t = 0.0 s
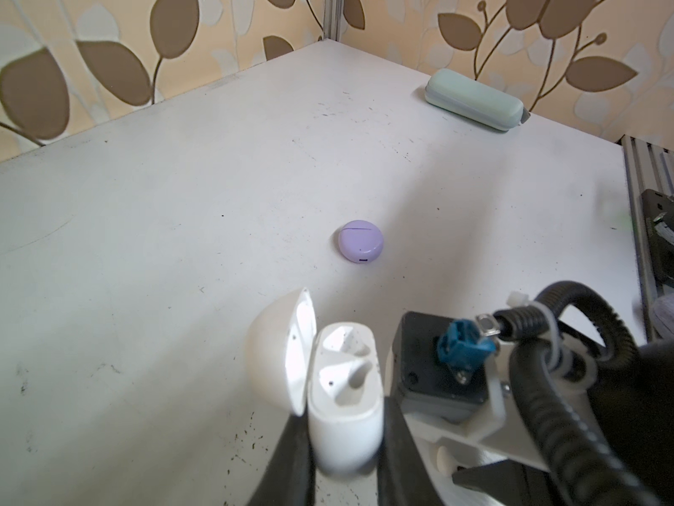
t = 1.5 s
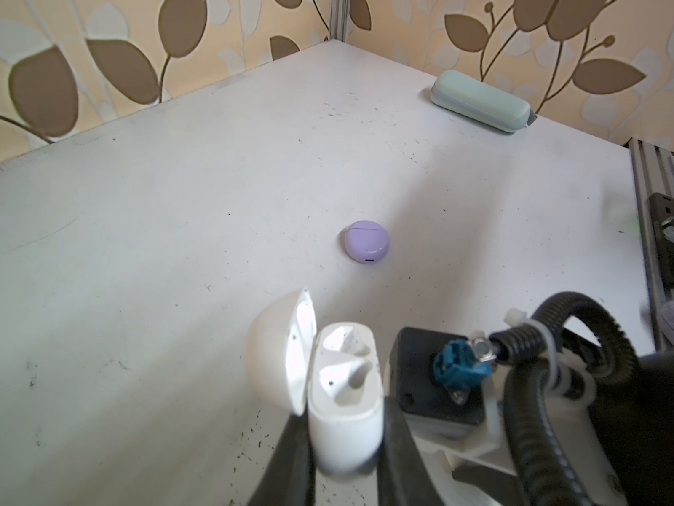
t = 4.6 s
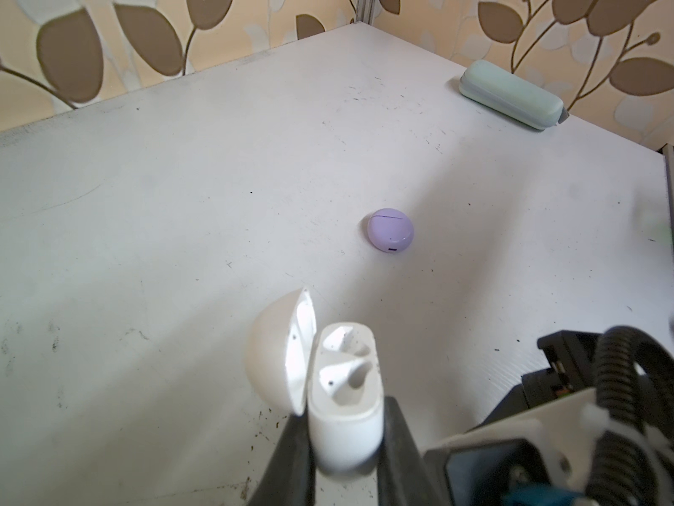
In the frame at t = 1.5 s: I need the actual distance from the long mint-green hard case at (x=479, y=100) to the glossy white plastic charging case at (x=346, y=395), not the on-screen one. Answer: 57.7cm
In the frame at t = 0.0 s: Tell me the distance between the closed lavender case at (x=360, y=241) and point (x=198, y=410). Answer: 19.3cm
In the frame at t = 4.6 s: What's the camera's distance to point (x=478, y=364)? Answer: 23.6cm
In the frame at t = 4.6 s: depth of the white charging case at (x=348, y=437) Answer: 6.8cm
